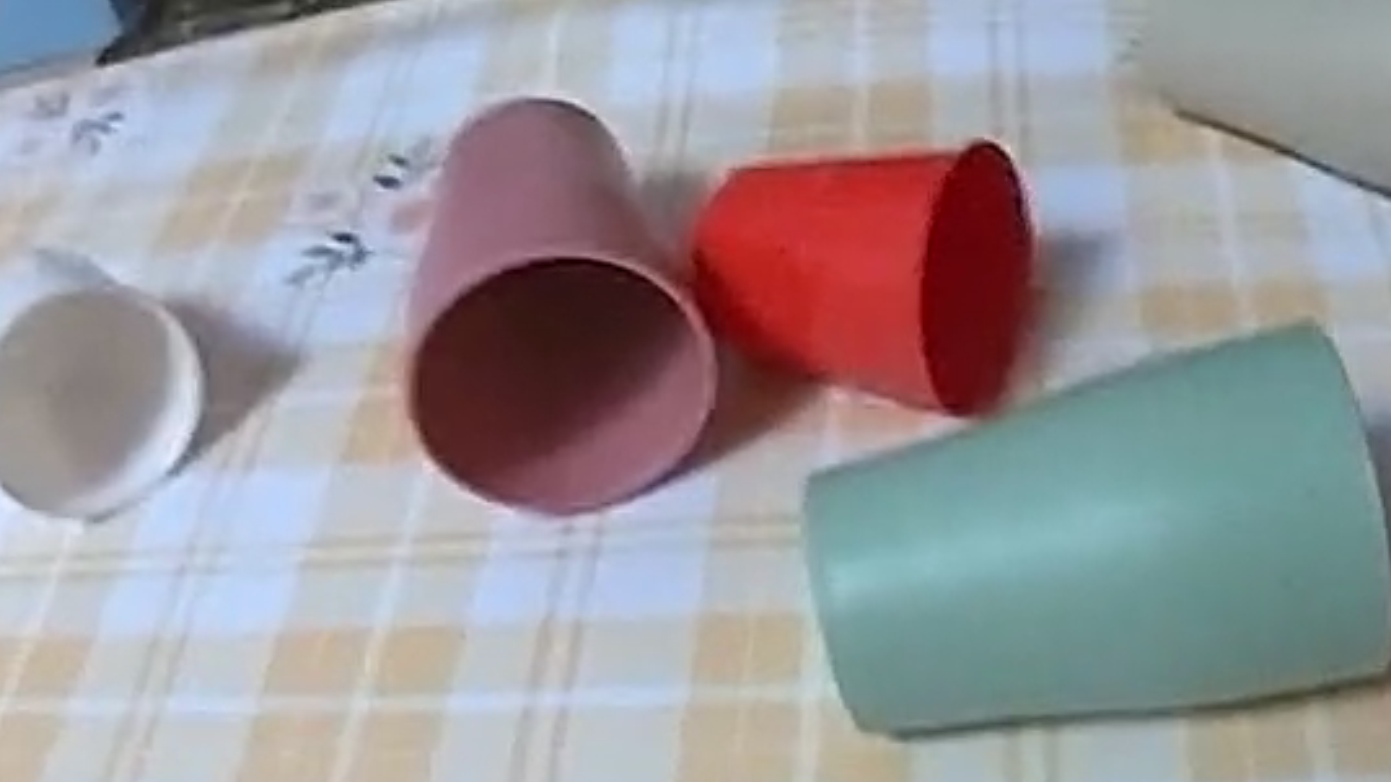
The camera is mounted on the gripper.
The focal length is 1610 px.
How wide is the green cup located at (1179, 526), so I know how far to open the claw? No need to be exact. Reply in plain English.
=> The breadth of the green cup located at (1179, 526) is about 6 centimeters.
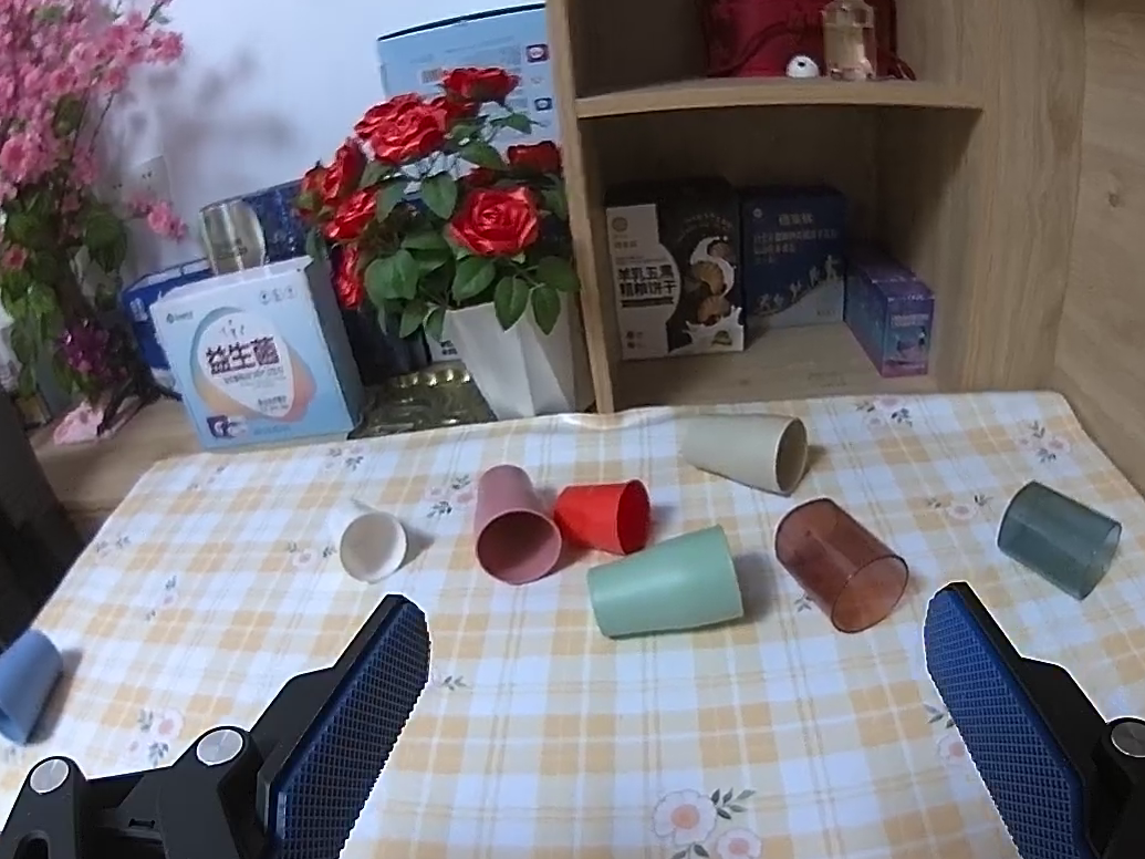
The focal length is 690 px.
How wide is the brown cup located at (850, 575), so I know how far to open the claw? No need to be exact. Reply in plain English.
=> The breadth of the brown cup located at (850, 575) is about 6 centimeters.
